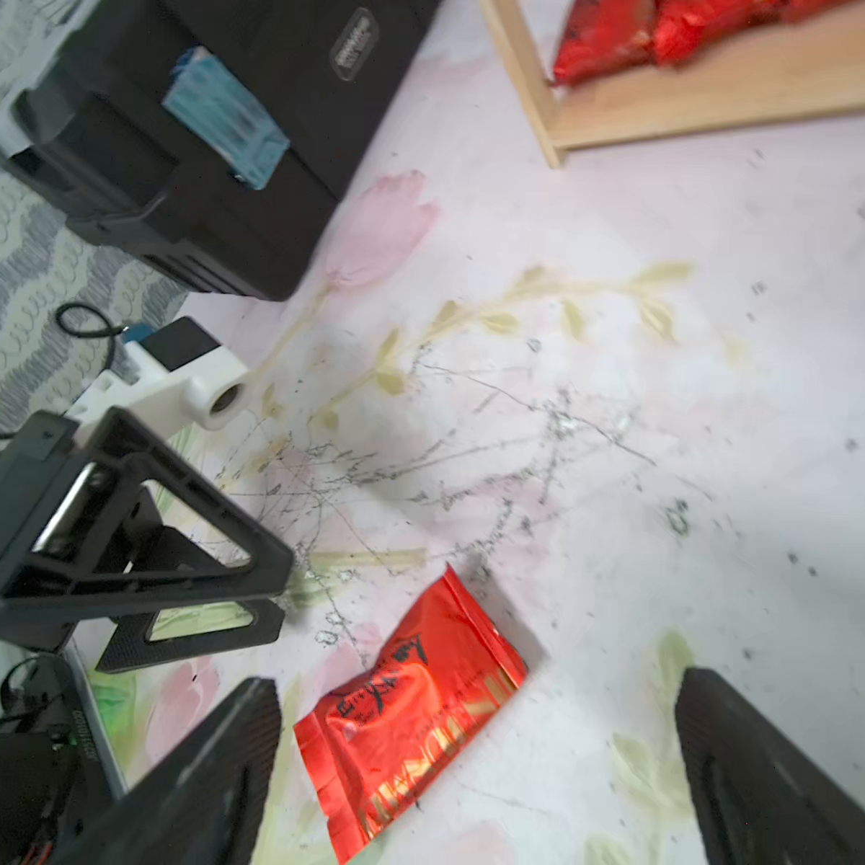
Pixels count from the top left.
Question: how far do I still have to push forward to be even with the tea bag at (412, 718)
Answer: Around 61mm to go.

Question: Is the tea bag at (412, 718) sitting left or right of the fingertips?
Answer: Going by the photo, left.

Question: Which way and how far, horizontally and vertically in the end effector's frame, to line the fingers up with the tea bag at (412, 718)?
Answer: Move 25mm to the left and 97mm down.

